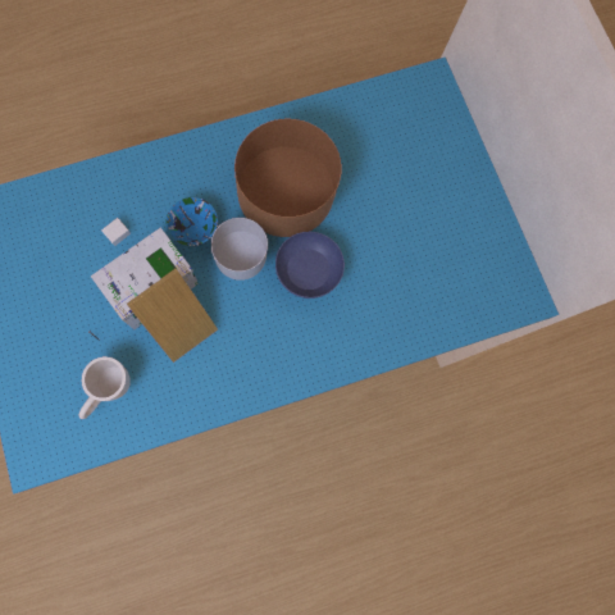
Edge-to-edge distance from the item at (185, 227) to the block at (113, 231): 7.2 centimeters
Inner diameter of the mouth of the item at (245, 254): 9.5 centimeters
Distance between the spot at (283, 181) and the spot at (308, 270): 18.1 centimeters
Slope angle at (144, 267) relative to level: 0 degrees
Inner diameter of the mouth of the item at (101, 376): 6.2 centimeters
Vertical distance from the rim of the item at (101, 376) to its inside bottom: 5.6 centimeters
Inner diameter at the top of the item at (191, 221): 8.5 centimeters
